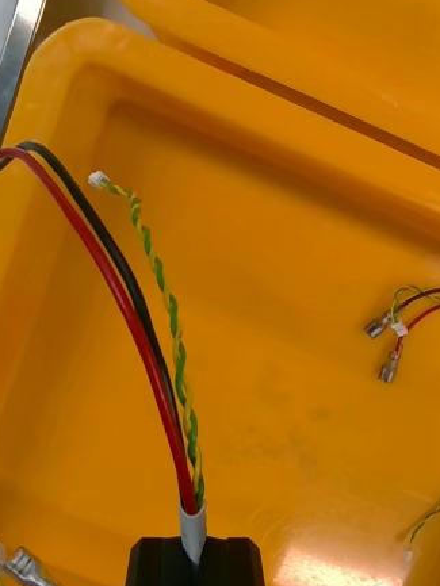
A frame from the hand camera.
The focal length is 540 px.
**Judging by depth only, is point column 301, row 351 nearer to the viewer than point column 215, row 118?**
nope

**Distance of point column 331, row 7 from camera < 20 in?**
yep

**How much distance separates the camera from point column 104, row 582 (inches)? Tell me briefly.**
Measured from the camera, point column 104, row 582 is 12.5 in away.

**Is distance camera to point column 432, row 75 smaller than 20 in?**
yep

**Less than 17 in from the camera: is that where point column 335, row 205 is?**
yep

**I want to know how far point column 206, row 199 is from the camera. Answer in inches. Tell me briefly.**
Point column 206, row 199 has a depth from the camera of 10.5 in.

